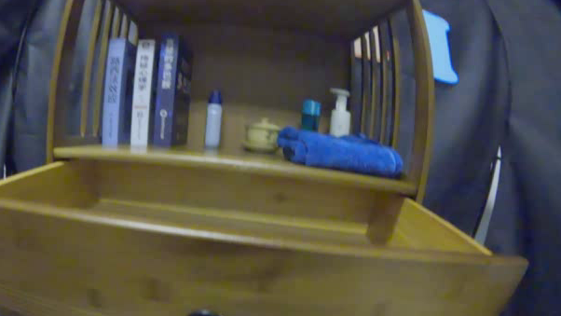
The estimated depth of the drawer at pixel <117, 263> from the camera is 157 millimeters.
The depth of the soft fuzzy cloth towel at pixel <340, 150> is 447 millimeters.
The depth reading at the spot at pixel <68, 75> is 366 millimeters.
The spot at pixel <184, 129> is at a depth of 671 millimeters.
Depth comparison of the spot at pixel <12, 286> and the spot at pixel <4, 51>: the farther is the spot at pixel <4, 51>.
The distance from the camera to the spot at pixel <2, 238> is 149 millimeters.
